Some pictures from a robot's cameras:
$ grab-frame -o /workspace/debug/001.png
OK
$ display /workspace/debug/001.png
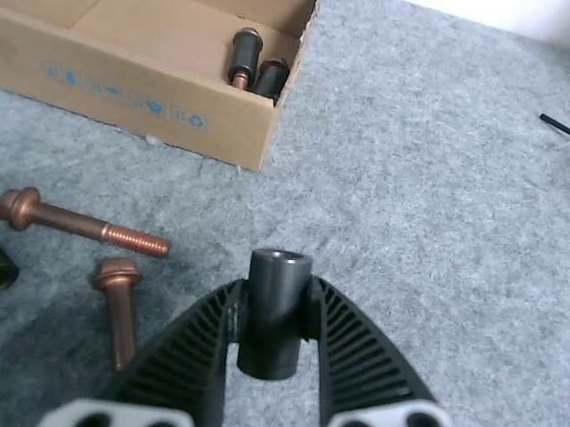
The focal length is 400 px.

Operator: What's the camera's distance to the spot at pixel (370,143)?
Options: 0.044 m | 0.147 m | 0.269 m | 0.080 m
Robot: 0.269 m
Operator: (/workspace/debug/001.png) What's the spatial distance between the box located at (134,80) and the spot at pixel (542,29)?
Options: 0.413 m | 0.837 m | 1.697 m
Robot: 0.413 m
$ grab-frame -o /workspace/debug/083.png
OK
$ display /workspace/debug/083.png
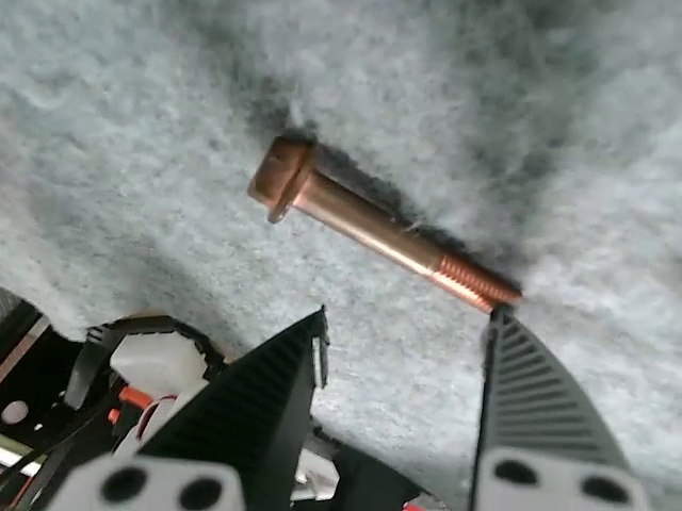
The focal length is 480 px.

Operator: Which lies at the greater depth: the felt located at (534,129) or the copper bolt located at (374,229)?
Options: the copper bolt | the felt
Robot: the copper bolt
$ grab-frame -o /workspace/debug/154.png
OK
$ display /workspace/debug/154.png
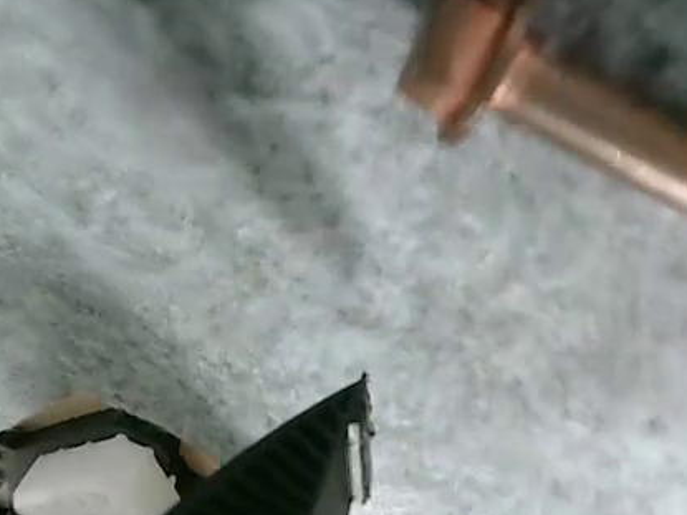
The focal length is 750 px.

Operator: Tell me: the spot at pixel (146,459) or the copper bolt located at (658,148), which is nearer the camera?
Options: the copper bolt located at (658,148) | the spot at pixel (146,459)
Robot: the copper bolt located at (658,148)
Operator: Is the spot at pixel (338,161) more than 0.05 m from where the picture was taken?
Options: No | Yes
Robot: Yes
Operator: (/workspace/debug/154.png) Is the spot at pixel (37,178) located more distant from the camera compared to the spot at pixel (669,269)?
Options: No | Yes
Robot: Yes
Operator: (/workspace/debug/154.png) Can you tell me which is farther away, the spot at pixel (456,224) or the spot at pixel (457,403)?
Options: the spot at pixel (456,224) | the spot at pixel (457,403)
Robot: the spot at pixel (457,403)
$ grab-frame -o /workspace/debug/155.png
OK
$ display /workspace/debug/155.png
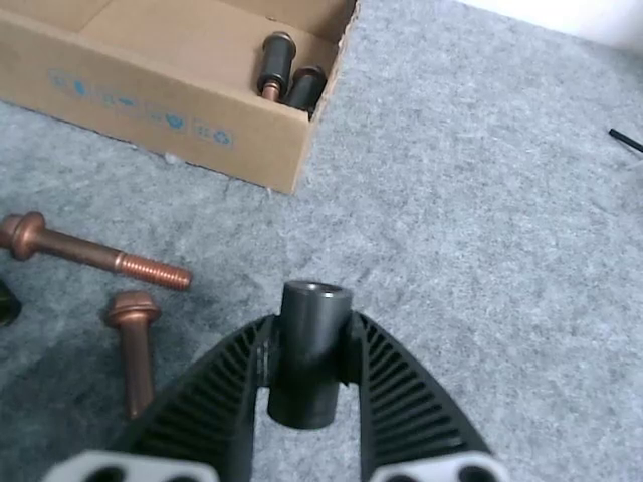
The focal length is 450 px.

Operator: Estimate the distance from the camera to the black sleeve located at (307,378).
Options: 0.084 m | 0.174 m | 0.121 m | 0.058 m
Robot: 0.121 m
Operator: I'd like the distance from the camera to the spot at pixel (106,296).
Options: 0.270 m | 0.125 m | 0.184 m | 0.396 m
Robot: 0.184 m
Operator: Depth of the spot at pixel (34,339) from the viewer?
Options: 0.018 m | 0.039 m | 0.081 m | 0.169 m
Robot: 0.169 m
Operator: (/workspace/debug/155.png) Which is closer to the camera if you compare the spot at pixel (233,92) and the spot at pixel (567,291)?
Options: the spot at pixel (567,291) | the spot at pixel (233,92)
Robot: the spot at pixel (233,92)
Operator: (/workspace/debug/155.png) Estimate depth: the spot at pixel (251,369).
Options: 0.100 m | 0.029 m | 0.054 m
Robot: 0.100 m
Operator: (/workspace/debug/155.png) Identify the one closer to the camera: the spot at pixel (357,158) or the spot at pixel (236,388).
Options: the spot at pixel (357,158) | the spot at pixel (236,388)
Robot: the spot at pixel (236,388)
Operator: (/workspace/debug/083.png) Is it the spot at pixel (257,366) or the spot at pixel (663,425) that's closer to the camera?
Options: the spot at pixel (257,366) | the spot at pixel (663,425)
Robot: the spot at pixel (257,366)
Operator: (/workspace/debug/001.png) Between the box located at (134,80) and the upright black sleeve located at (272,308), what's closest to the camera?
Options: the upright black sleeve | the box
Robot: the upright black sleeve
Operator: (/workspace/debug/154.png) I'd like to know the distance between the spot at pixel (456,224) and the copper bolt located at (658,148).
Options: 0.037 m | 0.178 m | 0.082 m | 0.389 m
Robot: 0.037 m
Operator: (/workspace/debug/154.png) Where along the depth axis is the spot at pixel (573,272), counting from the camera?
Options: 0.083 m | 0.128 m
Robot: 0.128 m
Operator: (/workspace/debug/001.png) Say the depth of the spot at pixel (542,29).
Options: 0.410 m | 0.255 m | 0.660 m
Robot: 0.410 m
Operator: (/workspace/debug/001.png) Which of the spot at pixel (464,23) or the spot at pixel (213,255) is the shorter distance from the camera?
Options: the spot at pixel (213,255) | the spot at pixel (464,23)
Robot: the spot at pixel (213,255)
